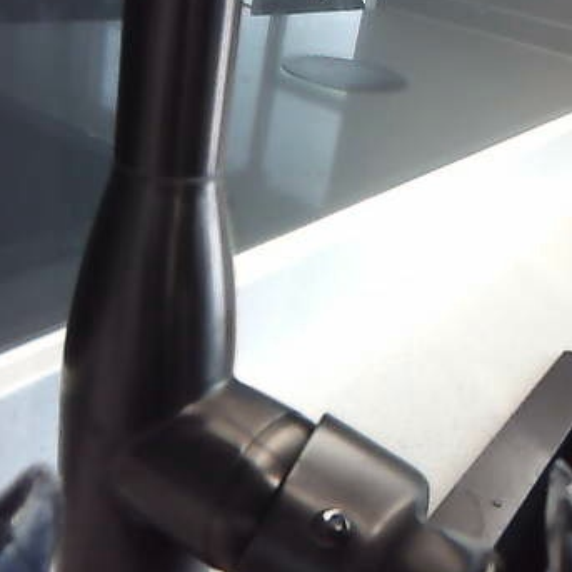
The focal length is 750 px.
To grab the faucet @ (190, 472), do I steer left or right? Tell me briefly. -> Pretty sure it's left.
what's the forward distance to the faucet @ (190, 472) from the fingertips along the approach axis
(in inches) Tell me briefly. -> About 2.0 inches along the axis.
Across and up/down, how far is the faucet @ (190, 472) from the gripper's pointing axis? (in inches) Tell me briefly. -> Move 1.3 inches left and 2.2 inches down.
